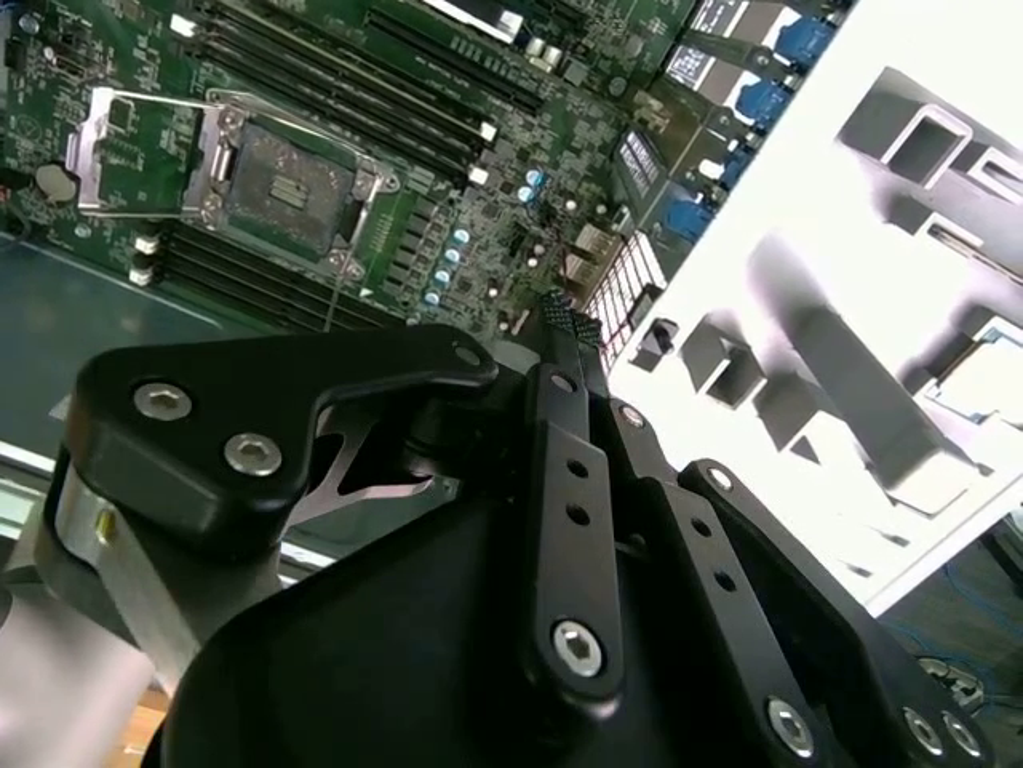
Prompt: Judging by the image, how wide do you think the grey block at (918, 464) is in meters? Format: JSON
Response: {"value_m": 0.030}

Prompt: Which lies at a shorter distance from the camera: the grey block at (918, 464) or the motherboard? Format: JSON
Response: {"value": "grey block"}

